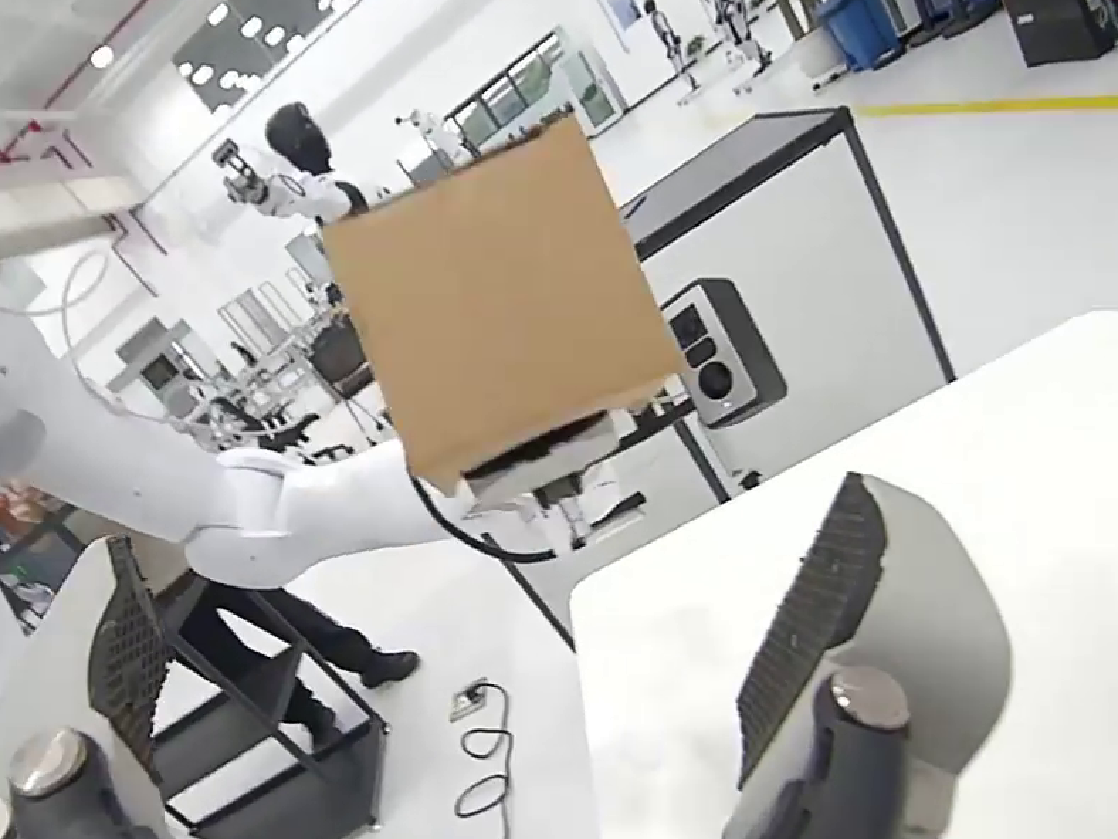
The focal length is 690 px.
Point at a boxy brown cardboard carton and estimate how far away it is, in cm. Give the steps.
Location: (505, 315)
Endpoints: (372, 365), (631, 247)
Size in pixels = √((631 − 372)² + (365 − 247)²) = 285 px
Real size ≈ 7.7 cm
Depth = focal length × real size ÷ size in pixels = 690 × 7.7 ÷ 285 = 18.6 cm
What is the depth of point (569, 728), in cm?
169.2
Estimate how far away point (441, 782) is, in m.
1.788
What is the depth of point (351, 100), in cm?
595.9
